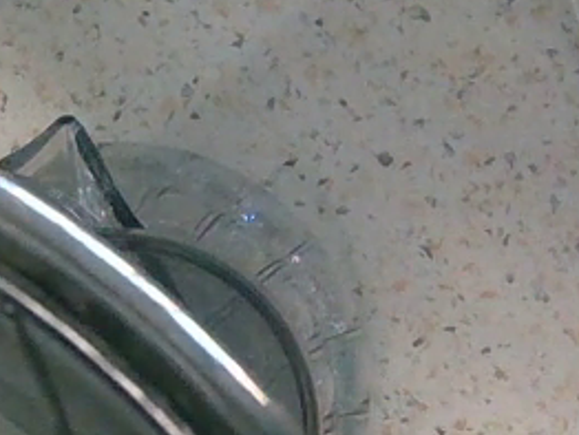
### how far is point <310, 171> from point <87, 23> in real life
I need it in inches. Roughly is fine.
3 in

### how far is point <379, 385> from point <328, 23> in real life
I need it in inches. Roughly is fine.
4 in

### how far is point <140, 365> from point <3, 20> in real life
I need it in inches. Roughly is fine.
6 in

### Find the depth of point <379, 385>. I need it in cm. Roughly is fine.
21 cm

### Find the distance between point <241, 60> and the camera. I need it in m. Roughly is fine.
0.21 m

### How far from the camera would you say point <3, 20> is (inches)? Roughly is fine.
8 in

